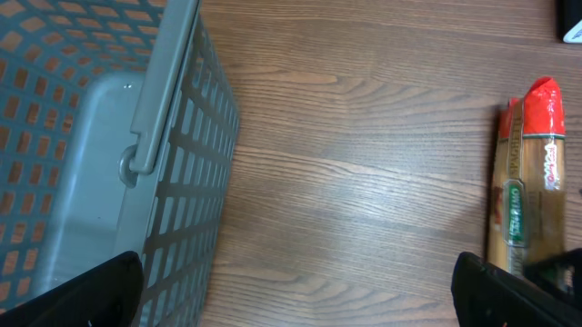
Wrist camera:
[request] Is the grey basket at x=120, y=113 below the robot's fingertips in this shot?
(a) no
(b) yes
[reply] a
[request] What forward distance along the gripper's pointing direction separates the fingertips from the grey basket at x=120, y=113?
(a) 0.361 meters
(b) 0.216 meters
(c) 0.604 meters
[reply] a
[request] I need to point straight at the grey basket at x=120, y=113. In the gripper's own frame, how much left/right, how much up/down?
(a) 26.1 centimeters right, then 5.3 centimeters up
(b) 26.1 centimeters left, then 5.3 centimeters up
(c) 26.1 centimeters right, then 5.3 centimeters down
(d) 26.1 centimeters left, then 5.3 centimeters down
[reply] d
